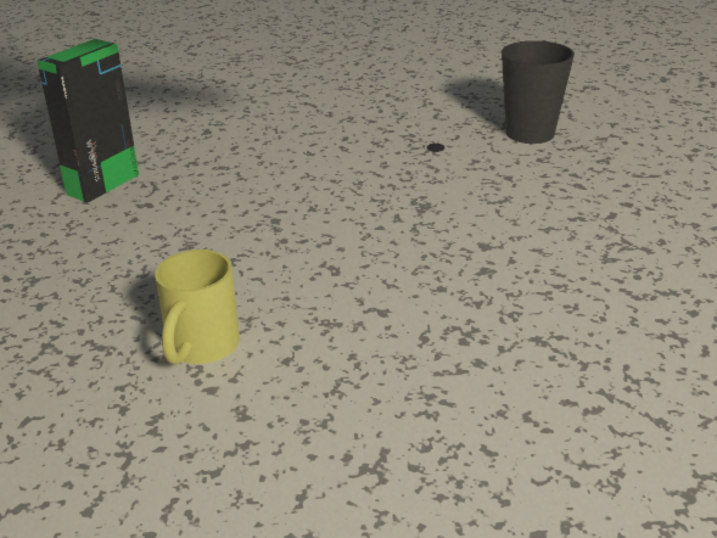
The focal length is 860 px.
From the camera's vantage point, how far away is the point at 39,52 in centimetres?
146.1

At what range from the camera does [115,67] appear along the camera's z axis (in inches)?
38.50

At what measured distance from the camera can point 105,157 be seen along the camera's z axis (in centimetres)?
100.7

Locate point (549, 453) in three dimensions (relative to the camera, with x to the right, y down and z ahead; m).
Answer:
(0.144, 0.139, 0.664)

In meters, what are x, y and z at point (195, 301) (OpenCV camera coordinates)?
(-0.137, 0.027, 0.720)

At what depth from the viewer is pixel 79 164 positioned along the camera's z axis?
38.48 inches

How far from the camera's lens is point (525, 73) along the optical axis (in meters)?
1.06

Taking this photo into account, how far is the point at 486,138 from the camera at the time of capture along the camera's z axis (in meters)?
1.13

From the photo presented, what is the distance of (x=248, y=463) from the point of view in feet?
2.16

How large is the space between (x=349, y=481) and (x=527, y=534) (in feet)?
0.43

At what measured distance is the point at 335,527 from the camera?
23.93 inches

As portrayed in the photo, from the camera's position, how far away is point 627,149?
1.10 m

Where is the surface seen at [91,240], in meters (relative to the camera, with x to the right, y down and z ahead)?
(-0.293, -0.031, 0.935)
